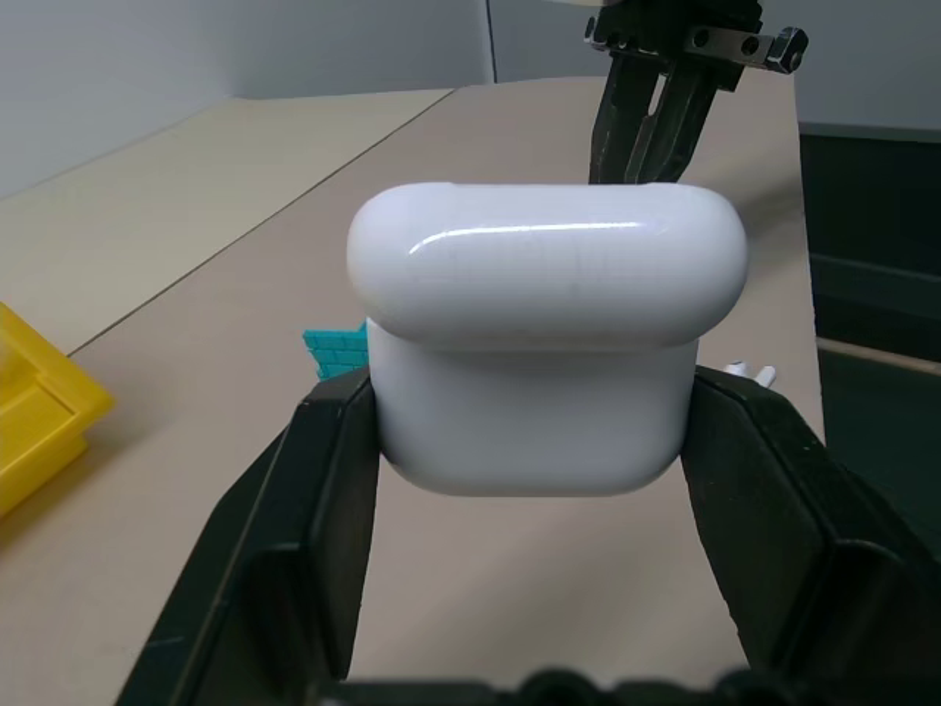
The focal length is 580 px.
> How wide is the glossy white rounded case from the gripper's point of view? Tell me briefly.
Roughly 4.5 cm.
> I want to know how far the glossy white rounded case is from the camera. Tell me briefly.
About 7.3 cm from the camera.
